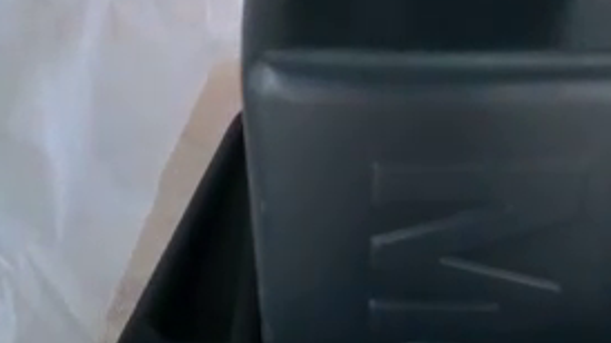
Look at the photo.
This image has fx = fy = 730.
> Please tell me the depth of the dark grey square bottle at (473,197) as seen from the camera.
5.8 cm or so.
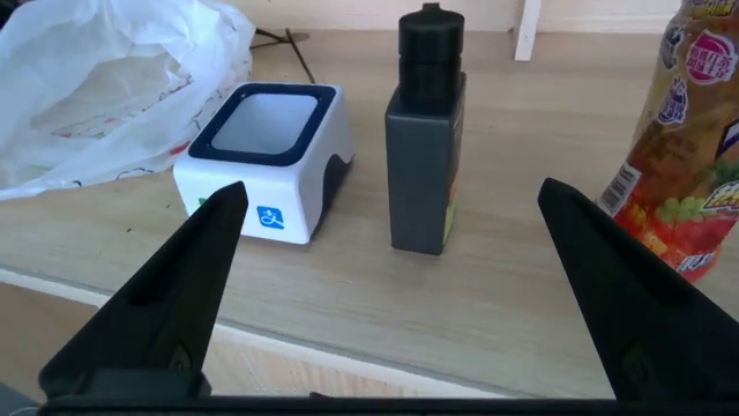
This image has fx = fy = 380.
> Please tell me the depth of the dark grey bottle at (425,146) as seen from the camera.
19.1 cm or so.
